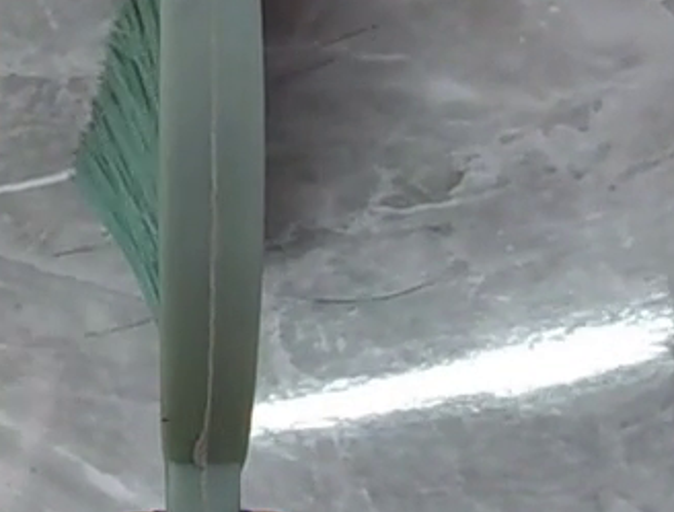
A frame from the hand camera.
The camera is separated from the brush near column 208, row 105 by 0.077 m.
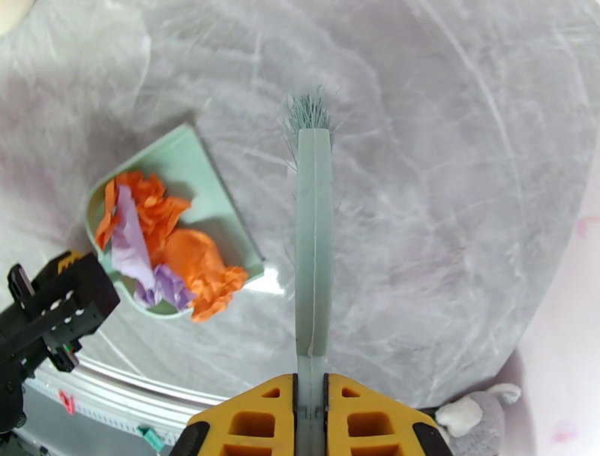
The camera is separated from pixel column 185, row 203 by 0.253 m.
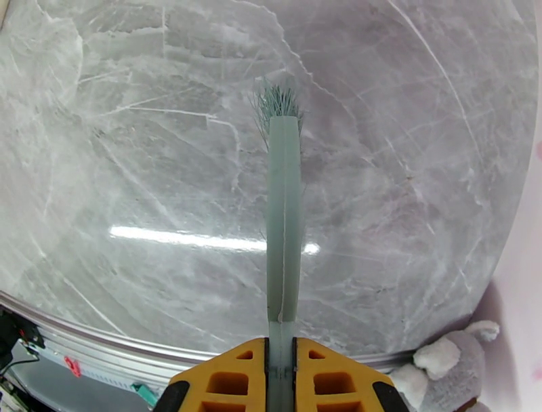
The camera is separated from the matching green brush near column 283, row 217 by 0.078 m.
